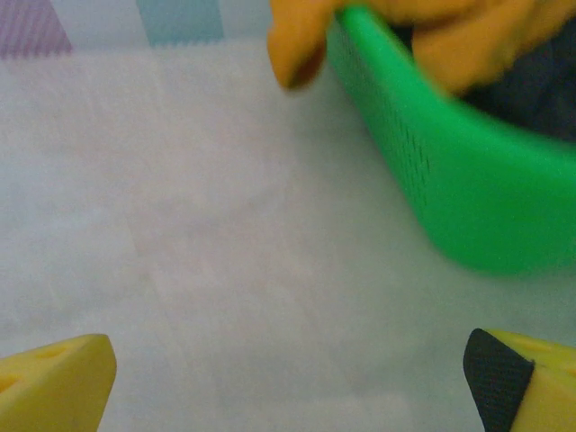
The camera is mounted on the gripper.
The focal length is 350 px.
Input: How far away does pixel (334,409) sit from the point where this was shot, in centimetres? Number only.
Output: 14.4
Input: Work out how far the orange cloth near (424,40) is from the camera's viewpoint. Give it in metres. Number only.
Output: 0.181
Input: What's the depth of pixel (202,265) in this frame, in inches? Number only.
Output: 7.7
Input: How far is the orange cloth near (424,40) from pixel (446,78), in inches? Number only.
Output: 1.0
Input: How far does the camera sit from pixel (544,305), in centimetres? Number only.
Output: 16.9
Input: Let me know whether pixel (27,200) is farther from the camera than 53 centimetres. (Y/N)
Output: N
